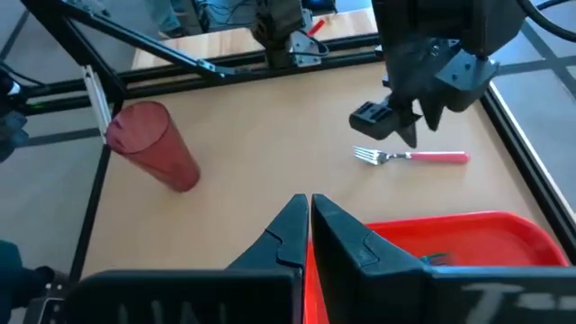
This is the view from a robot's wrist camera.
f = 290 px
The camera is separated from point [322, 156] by 0.525 meters.
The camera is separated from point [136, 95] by 0.658 meters.
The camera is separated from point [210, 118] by 0.602 meters.
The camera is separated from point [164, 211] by 0.510 meters.
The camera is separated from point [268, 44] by 0.570 meters.
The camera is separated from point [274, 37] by 0.537 meters.
